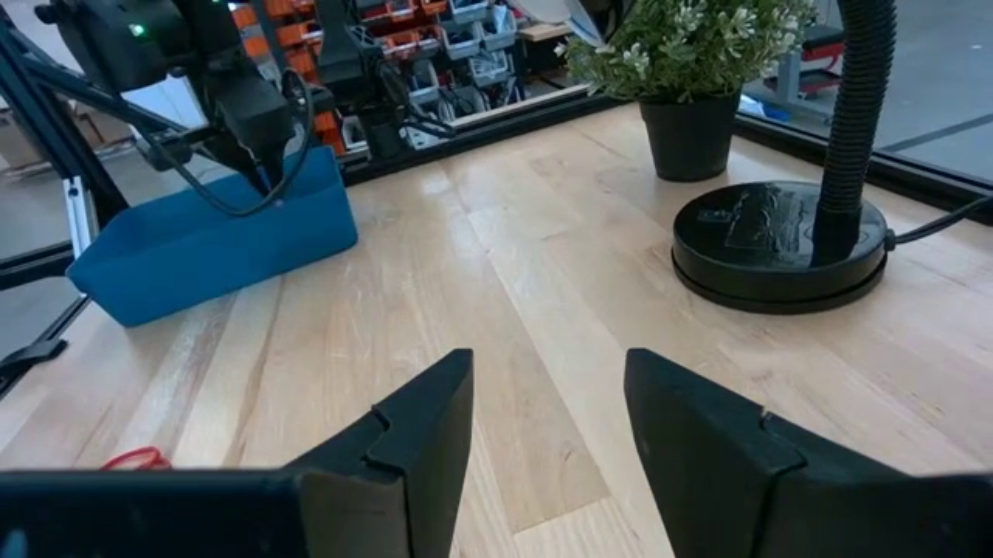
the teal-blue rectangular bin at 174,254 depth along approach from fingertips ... 32.6 cm.
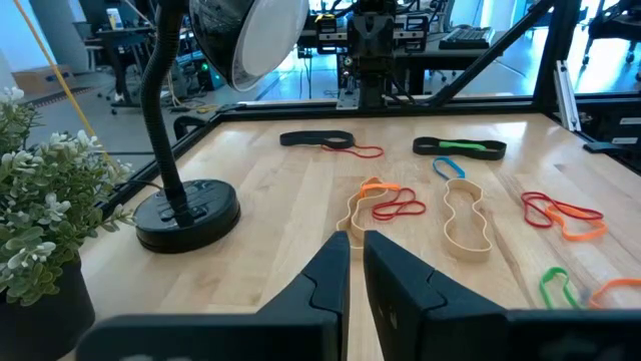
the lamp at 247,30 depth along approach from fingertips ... 18.0 cm.
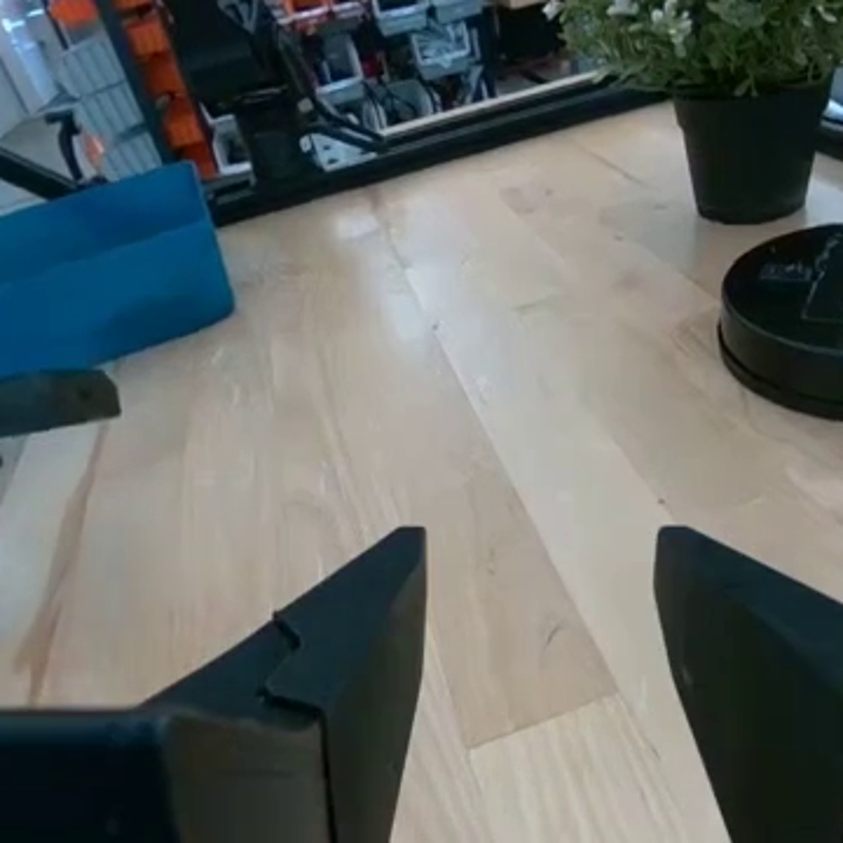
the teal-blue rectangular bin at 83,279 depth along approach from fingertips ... 34.8 cm.
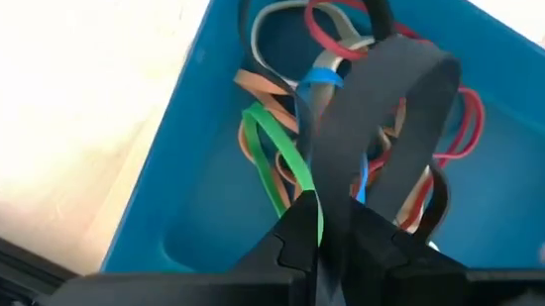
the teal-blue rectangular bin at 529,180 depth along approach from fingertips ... 6.6 cm.
